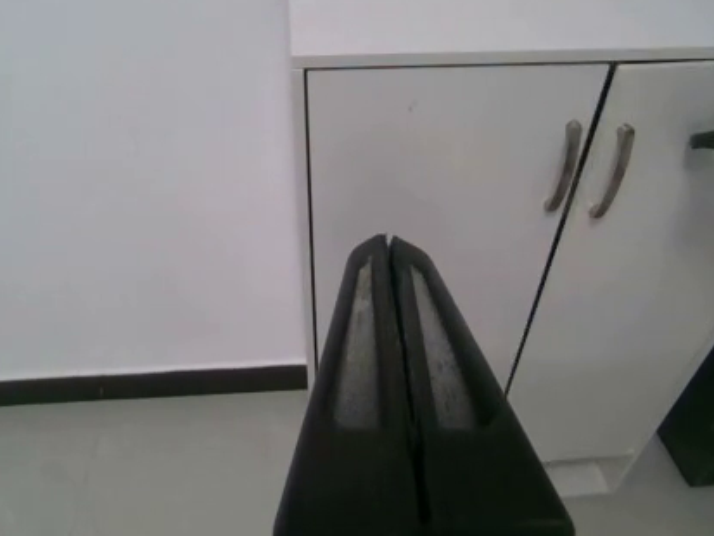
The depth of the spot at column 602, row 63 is 41 cm.
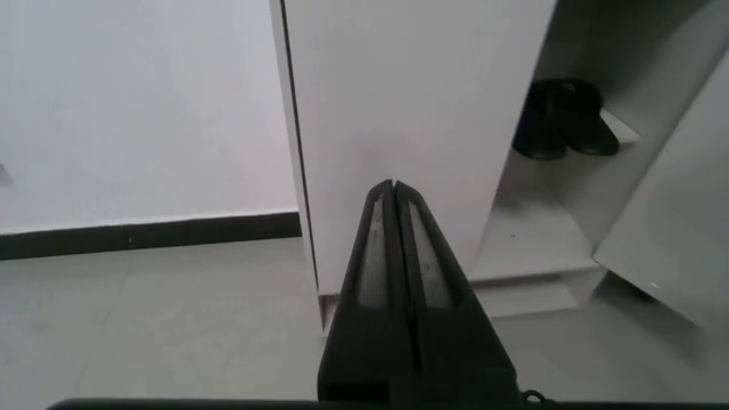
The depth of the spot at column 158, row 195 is 67 cm.
